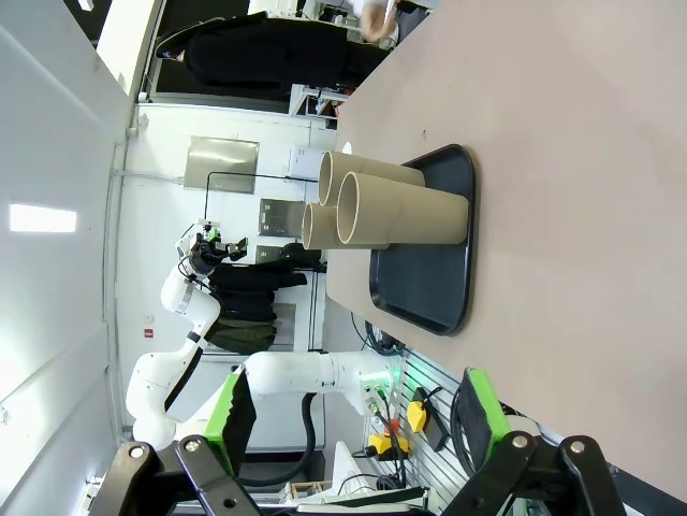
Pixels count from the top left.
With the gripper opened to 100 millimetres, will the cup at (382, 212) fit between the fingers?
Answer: yes
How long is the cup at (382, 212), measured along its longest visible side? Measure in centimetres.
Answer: It's about 16.8 centimetres long.
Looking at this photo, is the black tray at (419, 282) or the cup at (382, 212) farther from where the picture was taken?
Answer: The black tray.
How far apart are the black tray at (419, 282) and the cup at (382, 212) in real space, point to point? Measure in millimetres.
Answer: The distance is about 211 millimetres.
